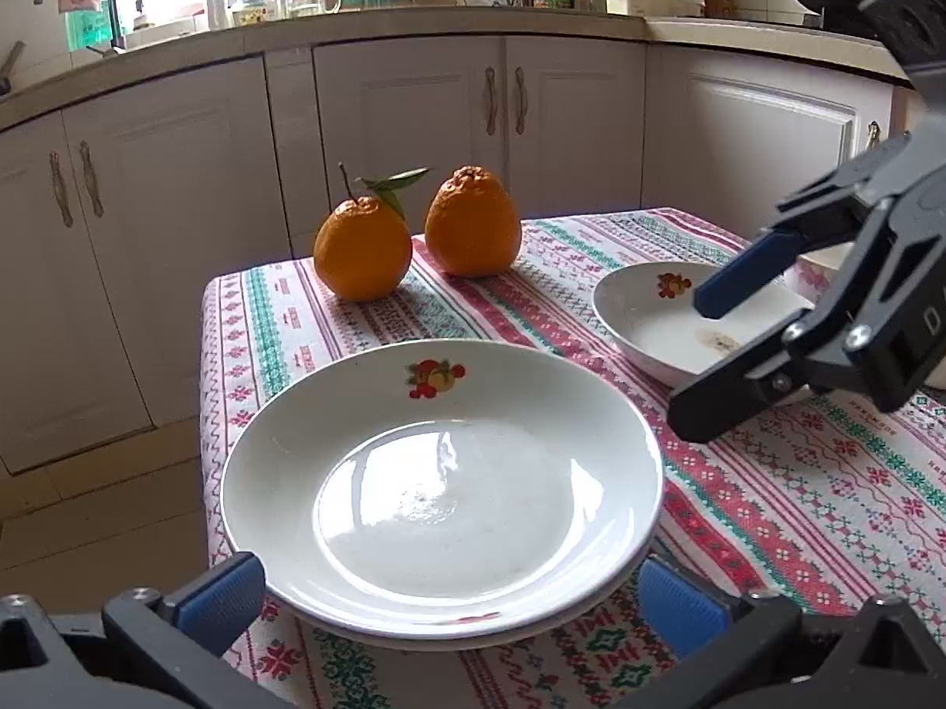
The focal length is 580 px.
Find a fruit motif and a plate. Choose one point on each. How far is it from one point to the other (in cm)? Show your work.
Fruit motif: at (427, 379), depth ≈ 29.9 cm
Plate: at (440, 494), depth ≈ 25.2 cm
Gap in the image plane ≈ 5.5 cm
Depth gap = 29.9 − 25.2 = 4.7 cm
Total distance = √(gap in the image plane² + depth gap²) = √(5.5² + 4.7²) = 7.2 cm
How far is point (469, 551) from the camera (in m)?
0.23
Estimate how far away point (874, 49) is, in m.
0.56
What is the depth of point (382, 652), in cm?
20.0
